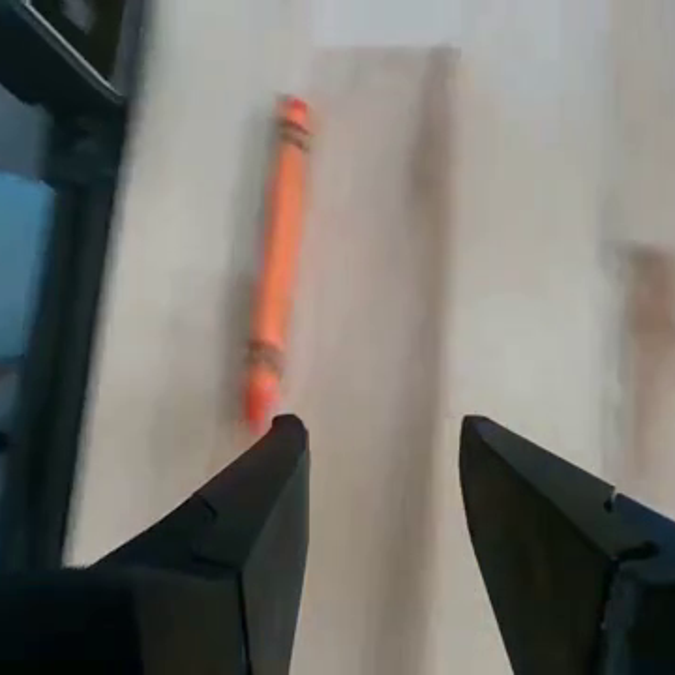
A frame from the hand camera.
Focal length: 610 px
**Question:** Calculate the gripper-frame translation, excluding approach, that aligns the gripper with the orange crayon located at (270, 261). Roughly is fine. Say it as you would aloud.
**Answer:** Three centimetres left, two centimetres up.

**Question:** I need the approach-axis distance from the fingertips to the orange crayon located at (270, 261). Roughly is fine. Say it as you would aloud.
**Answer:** Six centimetres.

